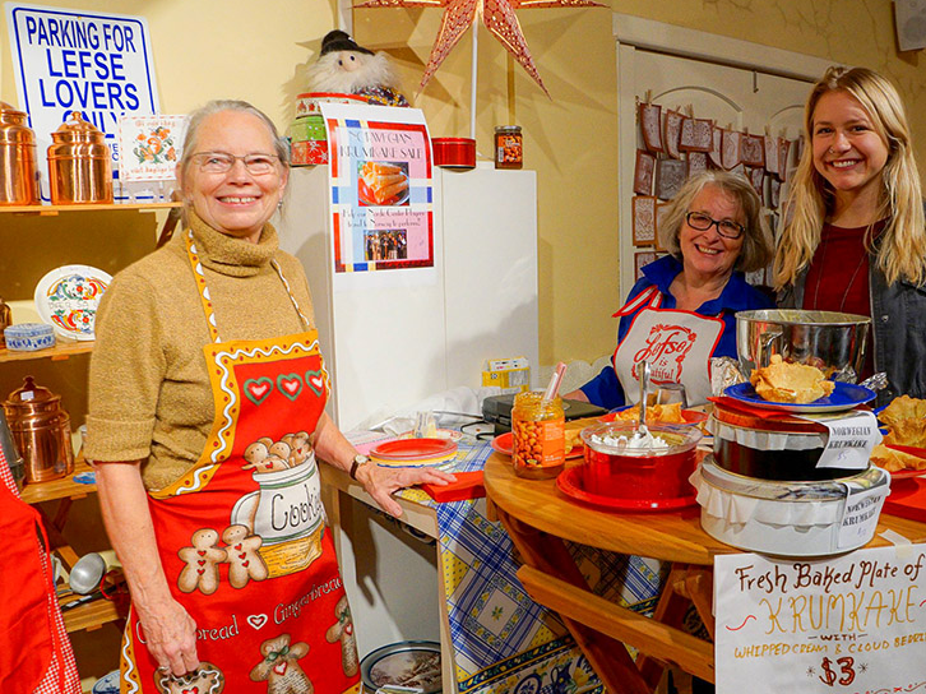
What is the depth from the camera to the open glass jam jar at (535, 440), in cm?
161.5
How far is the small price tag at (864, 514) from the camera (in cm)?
122.4
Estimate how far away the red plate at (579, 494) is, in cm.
139.7
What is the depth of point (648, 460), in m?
1.420
